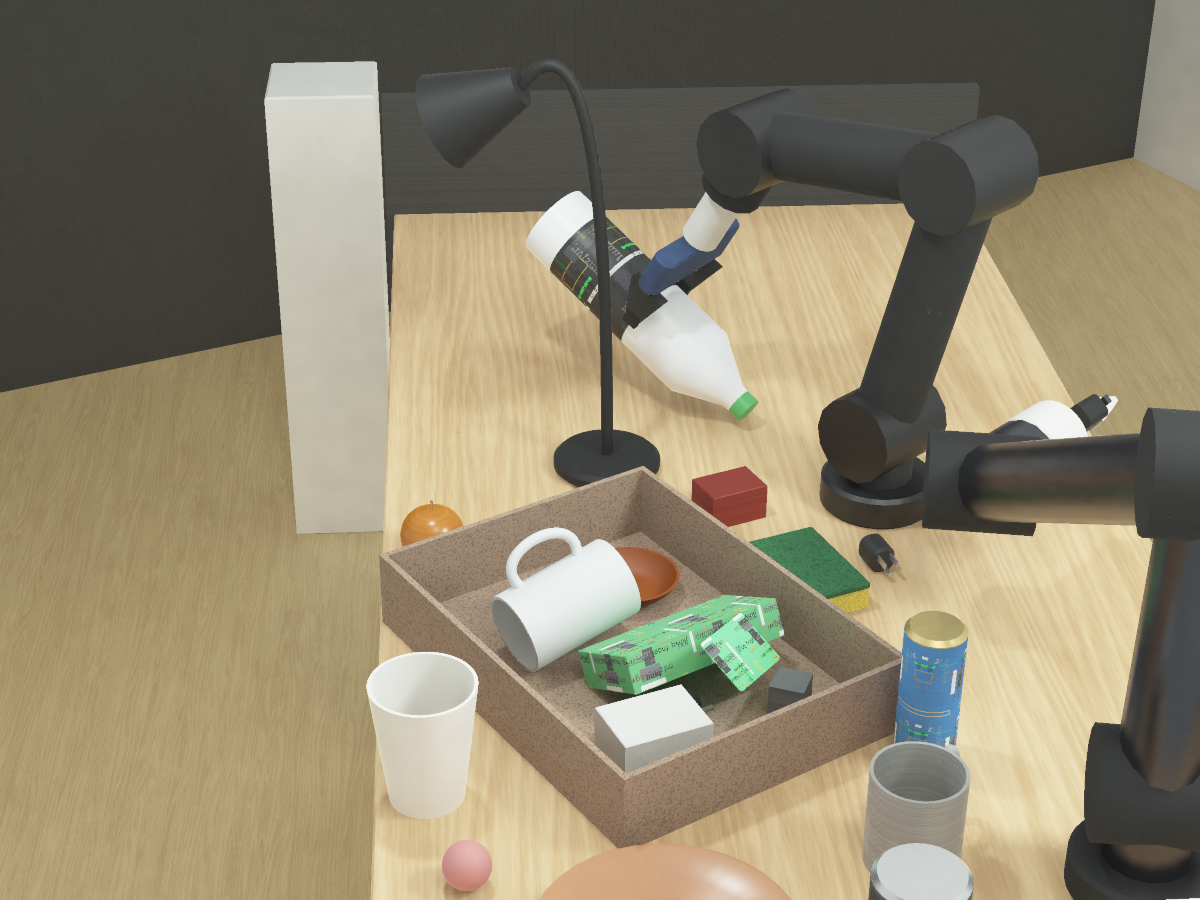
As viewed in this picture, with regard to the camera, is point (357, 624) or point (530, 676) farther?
point (357, 624)

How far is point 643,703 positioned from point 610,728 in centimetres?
4.4

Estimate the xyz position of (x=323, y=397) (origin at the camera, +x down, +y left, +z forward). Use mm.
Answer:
(-94, 496, 3783)

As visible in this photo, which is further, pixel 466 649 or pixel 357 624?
pixel 357 624

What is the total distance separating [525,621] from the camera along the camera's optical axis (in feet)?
6.142

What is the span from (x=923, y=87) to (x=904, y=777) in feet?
4.410

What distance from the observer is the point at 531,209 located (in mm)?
2852

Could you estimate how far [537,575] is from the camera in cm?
191.1

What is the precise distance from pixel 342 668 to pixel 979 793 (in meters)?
1.931

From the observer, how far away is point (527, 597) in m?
1.885

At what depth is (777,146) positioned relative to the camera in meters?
2.089

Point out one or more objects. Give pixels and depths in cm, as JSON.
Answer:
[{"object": "box", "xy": [672, 644], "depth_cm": 184.8}, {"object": "block", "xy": [788, 688], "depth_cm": 184.7}]

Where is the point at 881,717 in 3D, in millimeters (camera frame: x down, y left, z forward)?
(232, -244, 1829)

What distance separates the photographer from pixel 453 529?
80.80 inches

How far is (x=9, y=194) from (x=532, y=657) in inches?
104.13

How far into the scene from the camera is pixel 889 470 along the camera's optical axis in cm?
212.5

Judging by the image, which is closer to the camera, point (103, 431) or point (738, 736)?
point (738, 736)

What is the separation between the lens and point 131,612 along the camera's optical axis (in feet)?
12.125
